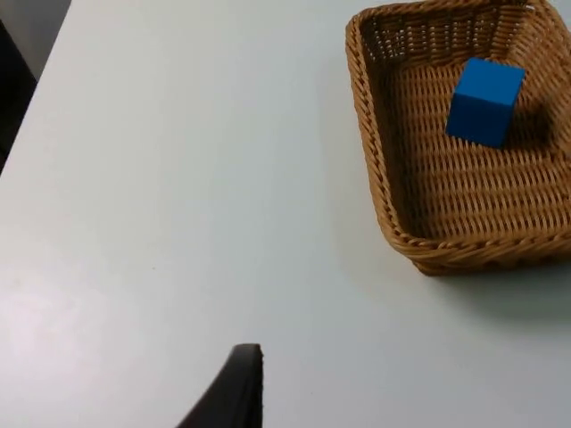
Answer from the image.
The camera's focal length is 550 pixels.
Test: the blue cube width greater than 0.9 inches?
Yes.
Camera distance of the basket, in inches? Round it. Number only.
18
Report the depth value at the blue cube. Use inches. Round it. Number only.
18
